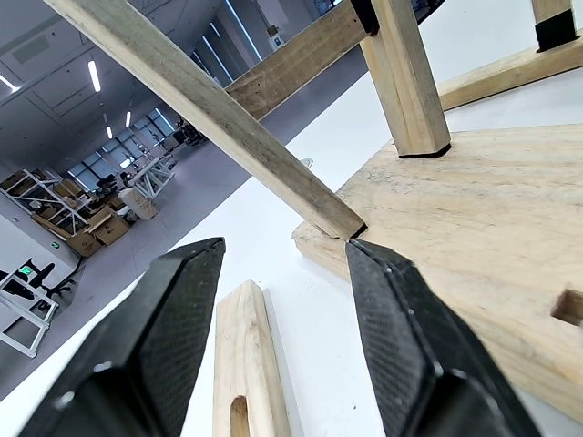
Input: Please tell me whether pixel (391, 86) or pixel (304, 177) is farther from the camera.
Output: Pixel (391, 86).
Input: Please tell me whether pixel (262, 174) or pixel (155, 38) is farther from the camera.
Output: Pixel (262, 174).
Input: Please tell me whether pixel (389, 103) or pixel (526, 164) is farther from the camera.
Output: Pixel (389, 103).
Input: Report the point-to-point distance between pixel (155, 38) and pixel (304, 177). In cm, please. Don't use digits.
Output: Ten centimetres.
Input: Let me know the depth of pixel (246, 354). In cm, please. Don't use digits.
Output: Seventeen centimetres.
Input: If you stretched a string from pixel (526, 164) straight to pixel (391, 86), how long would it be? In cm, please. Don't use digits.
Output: Ten centimetres.
